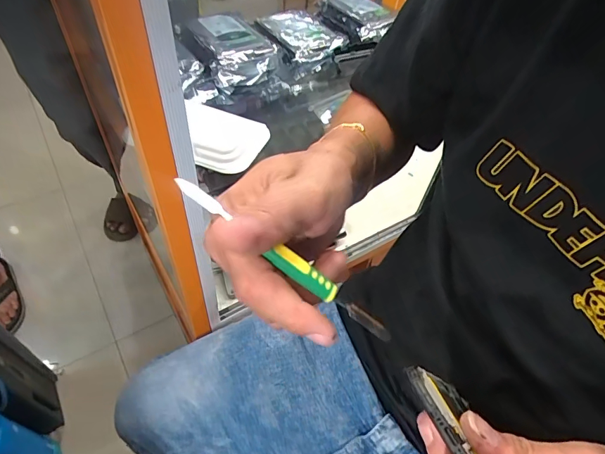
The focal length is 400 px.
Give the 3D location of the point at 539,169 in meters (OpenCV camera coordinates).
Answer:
(0.141, -0.034, 0.233)

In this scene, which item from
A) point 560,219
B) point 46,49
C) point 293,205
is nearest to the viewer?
point 293,205

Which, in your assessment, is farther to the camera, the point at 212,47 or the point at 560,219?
the point at 212,47

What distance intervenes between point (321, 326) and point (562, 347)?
172mm

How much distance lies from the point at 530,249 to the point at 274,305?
0.594 feet

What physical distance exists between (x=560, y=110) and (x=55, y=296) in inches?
50.08

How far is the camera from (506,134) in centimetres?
24.2

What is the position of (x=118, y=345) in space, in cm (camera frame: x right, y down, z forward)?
(-45.0, 29.1, 97.9)

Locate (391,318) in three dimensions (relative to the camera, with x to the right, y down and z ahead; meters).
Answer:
(0.086, 0.088, 0.381)

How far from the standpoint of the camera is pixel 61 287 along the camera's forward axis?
112.3 cm

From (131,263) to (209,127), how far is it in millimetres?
707

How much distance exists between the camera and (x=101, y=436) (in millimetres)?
861

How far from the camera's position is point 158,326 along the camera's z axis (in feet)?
3.43

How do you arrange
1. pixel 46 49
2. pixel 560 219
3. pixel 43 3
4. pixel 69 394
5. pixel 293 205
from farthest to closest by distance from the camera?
1. pixel 69 394
2. pixel 46 49
3. pixel 43 3
4. pixel 560 219
5. pixel 293 205

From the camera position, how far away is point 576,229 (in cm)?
22.3

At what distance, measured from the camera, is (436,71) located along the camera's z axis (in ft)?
0.93

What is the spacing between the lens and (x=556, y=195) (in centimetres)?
23.0

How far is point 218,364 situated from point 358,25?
2.176ft

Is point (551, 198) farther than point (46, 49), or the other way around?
point (46, 49)

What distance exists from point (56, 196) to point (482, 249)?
137.7 centimetres

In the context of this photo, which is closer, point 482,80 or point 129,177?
point 482,80

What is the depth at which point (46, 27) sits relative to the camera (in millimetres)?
591

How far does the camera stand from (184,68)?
0.60 metres
